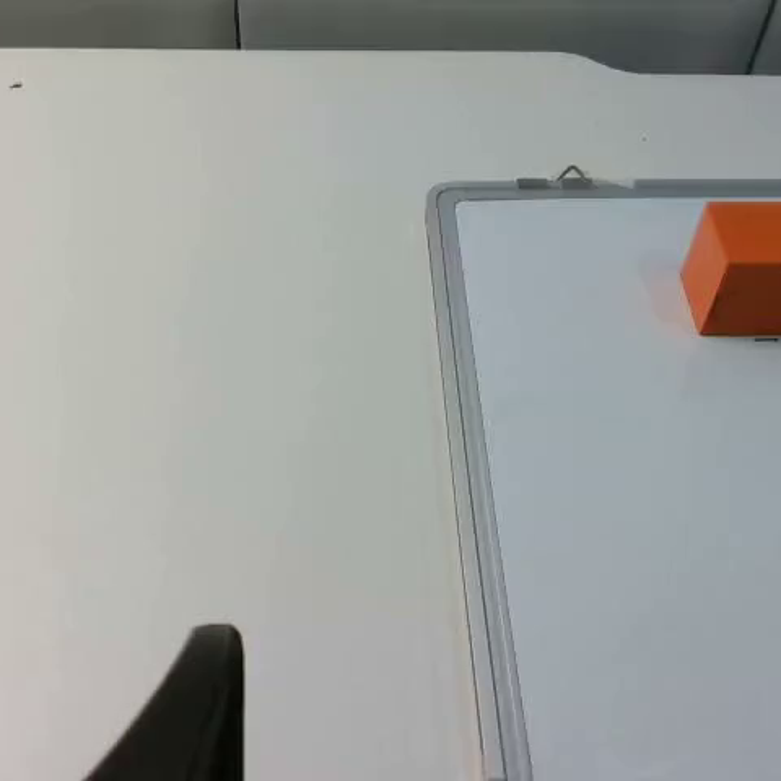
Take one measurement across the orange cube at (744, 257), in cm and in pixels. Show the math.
Actual size ≈ 6.7 cm
Edges: (744, 202), (744, 334)
Size in the image = 334 − 202 = 132 px
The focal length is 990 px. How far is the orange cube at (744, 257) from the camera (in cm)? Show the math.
Distance from the camera = focal length × actual size ÷ size in the image = 990 × 6.7 ÷ 132 = 50.2 cm
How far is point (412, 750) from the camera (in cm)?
39.0
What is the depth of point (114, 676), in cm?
41.2
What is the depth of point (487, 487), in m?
0.47
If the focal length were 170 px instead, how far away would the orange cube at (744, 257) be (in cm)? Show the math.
Distance from the camera = focal length × actual size ÷ size in the image = 170 × 6.7 ÷ 132 = 8.6 cm
